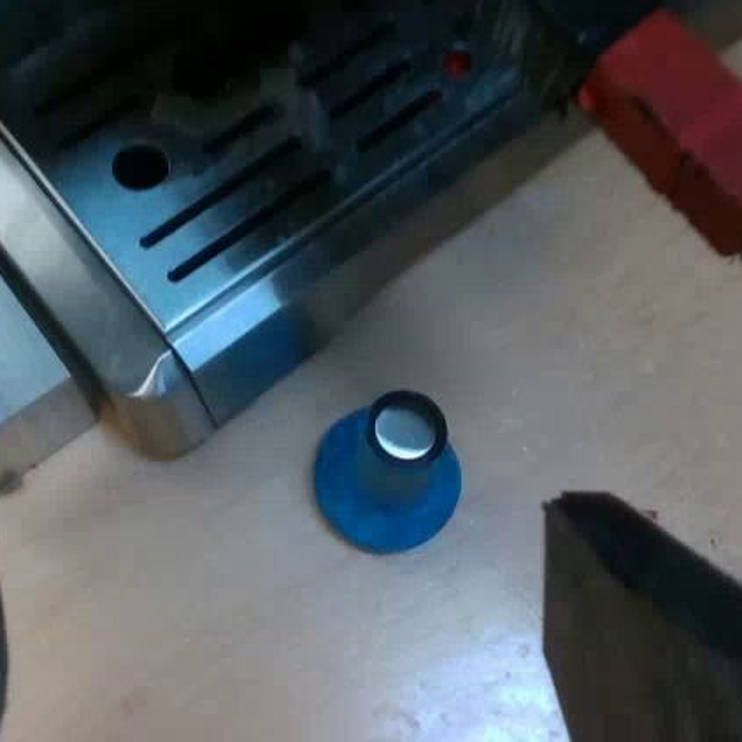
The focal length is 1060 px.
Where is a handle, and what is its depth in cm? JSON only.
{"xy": [697, 146], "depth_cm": 19.8}
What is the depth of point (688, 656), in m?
0.086
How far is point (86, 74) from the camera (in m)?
0.369
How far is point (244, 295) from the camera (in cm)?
34.1
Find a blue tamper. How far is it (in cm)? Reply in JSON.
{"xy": [386, 474], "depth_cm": 31.5}
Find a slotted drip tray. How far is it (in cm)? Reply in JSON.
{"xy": [267, 207], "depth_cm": 35.1}
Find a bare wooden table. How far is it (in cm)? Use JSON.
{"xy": [583, 356], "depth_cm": 39.0}
